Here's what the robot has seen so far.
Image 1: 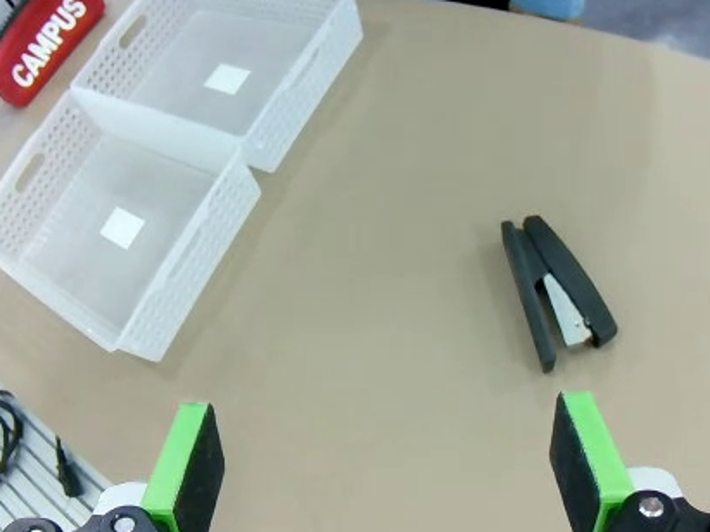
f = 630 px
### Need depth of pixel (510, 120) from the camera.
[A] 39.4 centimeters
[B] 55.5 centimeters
B

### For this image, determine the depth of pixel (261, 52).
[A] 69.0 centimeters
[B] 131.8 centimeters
A

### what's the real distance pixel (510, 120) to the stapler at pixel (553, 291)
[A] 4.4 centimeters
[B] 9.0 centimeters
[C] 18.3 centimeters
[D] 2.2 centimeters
C

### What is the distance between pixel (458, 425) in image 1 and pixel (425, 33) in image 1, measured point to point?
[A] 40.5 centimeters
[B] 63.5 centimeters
A

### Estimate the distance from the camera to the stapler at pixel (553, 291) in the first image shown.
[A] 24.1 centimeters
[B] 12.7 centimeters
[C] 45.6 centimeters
C

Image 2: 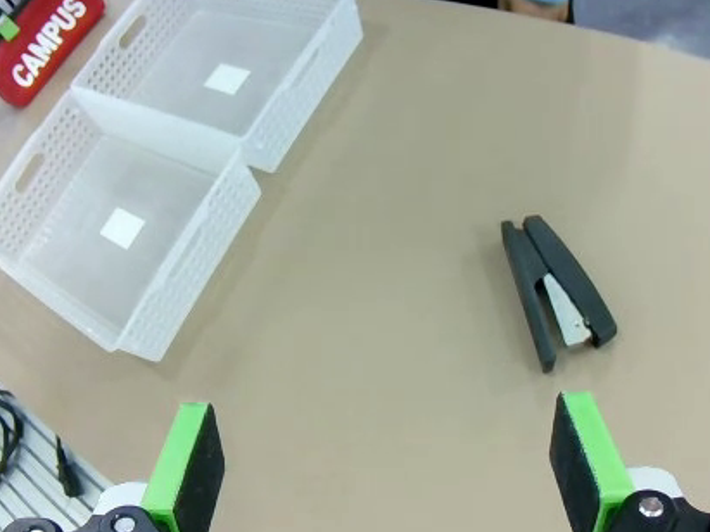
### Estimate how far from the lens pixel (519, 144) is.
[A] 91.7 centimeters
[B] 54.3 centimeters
B

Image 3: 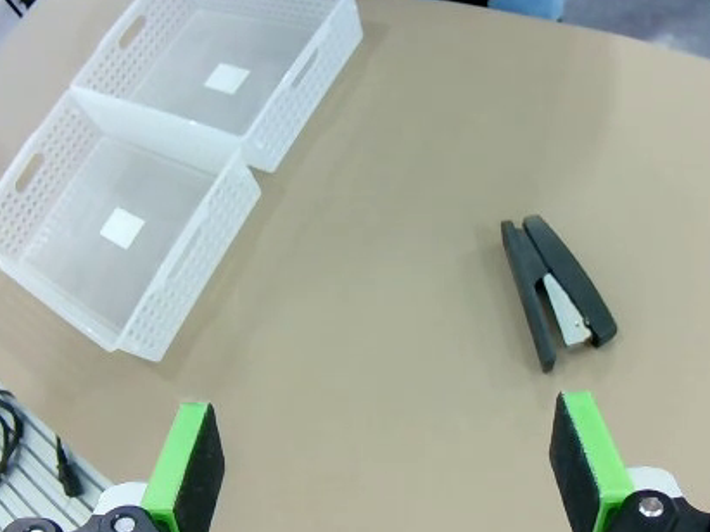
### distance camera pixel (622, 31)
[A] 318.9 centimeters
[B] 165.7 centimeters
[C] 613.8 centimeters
B

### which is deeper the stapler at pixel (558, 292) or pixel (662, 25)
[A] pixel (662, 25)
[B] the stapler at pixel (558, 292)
A

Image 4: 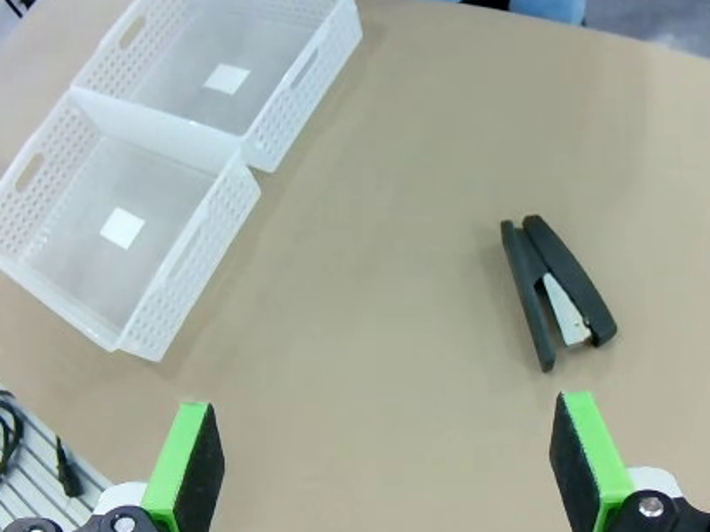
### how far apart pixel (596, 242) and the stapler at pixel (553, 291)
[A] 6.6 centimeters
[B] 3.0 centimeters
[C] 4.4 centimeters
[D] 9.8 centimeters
A

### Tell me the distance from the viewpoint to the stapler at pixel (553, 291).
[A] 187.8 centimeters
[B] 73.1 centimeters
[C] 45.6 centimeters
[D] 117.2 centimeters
C

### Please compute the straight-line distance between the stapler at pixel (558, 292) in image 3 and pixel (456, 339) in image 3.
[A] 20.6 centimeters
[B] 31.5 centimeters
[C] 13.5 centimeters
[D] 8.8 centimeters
D

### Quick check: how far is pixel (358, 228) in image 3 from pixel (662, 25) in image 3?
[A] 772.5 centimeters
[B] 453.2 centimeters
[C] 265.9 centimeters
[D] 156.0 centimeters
D

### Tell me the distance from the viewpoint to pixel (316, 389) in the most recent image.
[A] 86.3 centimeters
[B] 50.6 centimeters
B

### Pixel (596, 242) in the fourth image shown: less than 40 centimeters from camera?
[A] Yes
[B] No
B

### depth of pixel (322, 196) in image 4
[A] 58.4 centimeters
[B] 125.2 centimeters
A

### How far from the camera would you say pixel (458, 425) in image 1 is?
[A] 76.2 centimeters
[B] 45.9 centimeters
B

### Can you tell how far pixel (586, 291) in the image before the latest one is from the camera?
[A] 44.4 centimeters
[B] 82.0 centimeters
A

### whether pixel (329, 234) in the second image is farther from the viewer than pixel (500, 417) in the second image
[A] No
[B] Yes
B

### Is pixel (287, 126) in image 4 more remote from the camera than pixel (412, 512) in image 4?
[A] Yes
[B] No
A

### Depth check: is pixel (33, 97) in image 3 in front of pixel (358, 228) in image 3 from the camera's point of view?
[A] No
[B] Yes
A

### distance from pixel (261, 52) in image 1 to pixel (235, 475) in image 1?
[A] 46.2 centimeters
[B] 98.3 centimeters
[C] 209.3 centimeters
A

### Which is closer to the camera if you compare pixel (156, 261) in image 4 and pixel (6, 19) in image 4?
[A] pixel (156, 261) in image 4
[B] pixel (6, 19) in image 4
A

